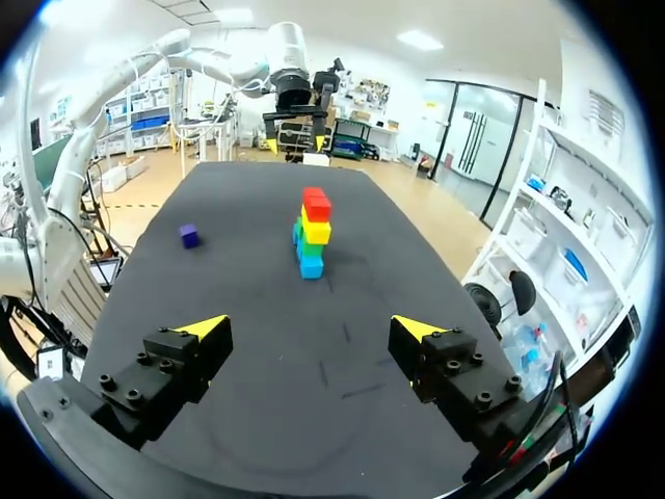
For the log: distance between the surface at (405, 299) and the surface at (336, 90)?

265.5 centimeters.

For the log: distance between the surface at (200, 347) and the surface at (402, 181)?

391.2 centimeters.

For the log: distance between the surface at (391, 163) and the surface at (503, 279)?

392.7 centimeters.

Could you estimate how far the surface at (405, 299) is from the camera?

35.0 centimeters.

